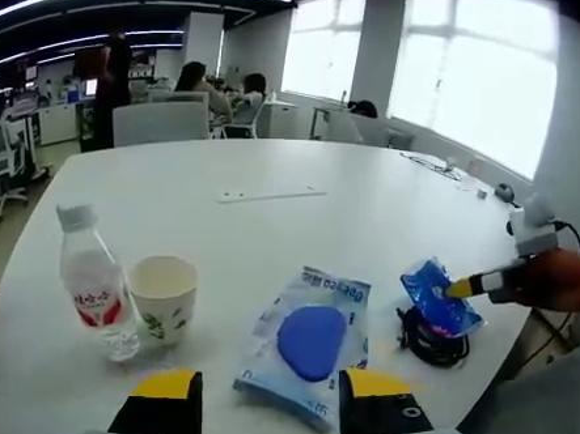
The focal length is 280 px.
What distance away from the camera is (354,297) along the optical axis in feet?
1.171

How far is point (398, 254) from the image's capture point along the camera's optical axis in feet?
1.681

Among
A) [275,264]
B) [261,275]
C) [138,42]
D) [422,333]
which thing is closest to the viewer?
[422,333]

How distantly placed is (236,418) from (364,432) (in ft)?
0.636

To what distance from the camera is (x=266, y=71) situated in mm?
4845

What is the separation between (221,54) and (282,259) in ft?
23.896

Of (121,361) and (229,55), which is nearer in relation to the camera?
(121,361)

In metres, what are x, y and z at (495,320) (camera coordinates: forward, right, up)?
(0.372, 0.379, -0.171)

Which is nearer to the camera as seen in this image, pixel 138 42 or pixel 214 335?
pixel 214 335

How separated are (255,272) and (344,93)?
11.297ft

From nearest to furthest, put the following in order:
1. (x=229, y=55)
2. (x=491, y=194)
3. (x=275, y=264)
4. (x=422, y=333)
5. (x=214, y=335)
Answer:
1. (x=214, y=335)
2. (x=422, y=333)
3. (x=275, y=264)
4. (x=491, y=194)
5. (x=229, y=55)

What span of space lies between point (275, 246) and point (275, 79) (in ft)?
16.180

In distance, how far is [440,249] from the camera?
569 millimetres

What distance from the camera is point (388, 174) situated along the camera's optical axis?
1.054 m

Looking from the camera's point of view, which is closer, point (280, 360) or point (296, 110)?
point (280, 360)

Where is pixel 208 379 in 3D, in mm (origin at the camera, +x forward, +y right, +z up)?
(231, -80, -161)

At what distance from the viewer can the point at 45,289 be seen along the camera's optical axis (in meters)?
0.271

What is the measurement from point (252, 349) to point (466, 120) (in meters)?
2.752

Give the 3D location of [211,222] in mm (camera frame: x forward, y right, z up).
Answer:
(503, -147, -9)

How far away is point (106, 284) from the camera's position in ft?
0.601

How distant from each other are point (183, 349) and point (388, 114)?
310.8cm

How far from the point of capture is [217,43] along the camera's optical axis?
5.231 m

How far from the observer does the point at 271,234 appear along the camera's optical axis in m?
0.498
